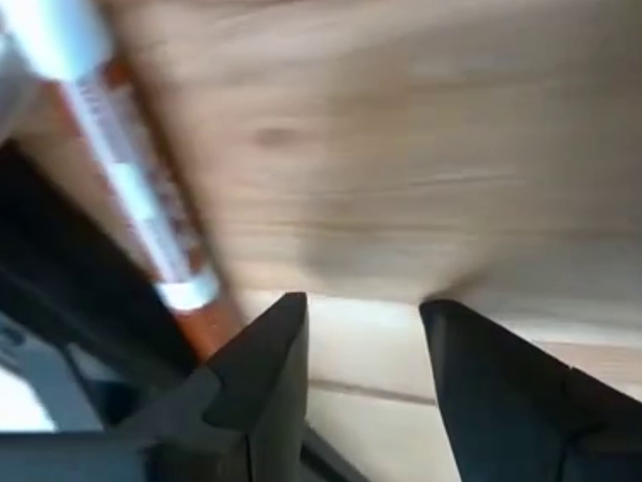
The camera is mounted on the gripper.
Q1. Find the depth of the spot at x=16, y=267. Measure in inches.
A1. approximately 4.0 inches

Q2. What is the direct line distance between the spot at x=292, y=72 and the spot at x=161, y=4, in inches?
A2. approximately 0.7 inches

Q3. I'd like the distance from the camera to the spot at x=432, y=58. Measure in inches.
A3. approximately 2.5 inches

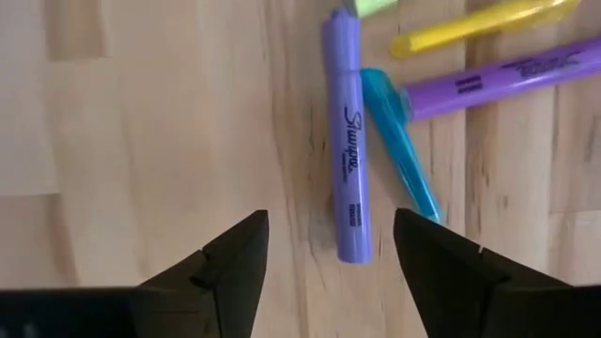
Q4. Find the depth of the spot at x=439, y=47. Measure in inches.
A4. approximately 6.0 inches

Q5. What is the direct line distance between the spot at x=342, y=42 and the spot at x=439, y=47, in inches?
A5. approximately 2.0 inches

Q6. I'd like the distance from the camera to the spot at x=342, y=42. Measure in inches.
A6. approximately 5.5 inches

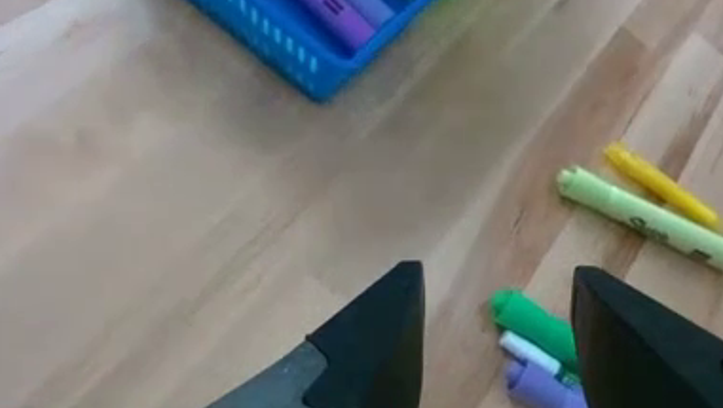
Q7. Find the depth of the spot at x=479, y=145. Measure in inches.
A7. approximately 13.4 inches

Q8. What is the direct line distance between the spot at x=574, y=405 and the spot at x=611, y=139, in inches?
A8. approximately 6.7 inches

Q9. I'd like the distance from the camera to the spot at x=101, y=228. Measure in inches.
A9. approximately 11.0 inches

